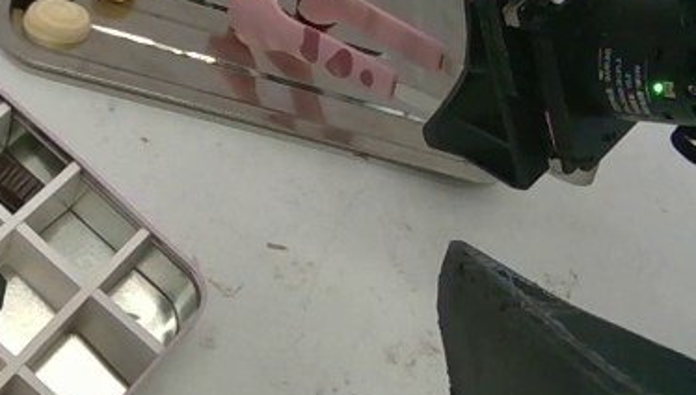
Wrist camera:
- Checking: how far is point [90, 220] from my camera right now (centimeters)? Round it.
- About 40 cm.
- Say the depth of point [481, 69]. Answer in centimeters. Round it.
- Close to 38 cm.
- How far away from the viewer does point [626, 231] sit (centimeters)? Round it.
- Point [626, 231] sits about 59 cm away.
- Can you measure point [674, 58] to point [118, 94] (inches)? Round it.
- roughly 11 in
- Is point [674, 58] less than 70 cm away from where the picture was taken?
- yes
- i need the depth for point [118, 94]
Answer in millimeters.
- The camera is 458 mm from point [118, 94].
